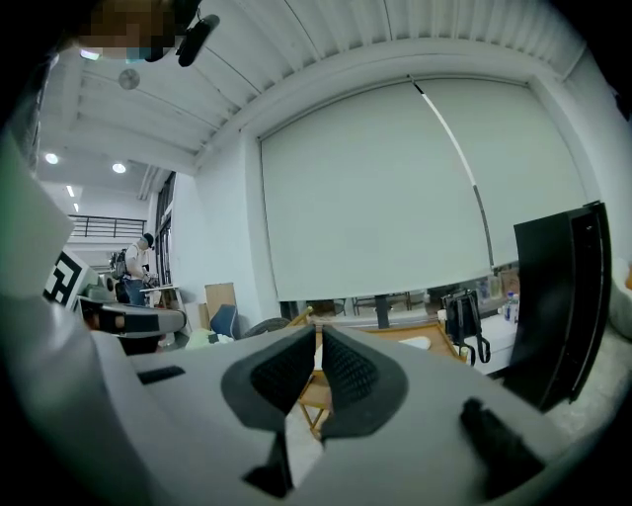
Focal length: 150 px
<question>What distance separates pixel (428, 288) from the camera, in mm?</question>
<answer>856 millimetres</answer>
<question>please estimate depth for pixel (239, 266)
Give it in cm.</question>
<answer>129.4 centimetres</answer>
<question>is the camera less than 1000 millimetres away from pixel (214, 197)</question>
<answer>no</answer>
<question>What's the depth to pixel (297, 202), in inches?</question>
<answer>50.3 inches</answer>
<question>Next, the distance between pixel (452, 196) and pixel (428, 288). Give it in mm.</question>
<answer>659 millimetres</answer>
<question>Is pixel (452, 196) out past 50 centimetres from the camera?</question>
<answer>yes</answer>
